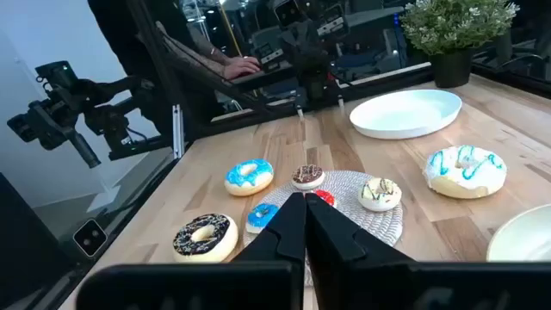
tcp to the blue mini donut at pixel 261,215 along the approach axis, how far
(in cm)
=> Approximately 20.4 cm
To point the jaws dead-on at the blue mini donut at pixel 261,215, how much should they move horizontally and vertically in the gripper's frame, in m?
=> 0.035 m left / 0.135 m down
